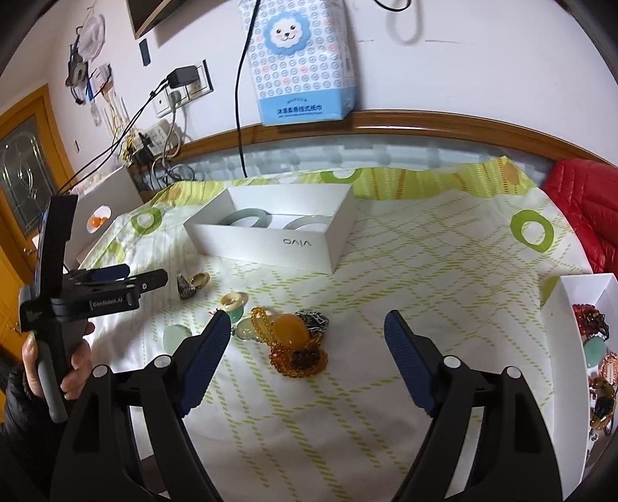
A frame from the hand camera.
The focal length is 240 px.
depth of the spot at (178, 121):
52.8 cm
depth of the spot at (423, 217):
24.4 cm
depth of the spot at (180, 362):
7.0 cm
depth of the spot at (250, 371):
15.6 cm
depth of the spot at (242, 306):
20.5 cm
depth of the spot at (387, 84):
30.4 cm
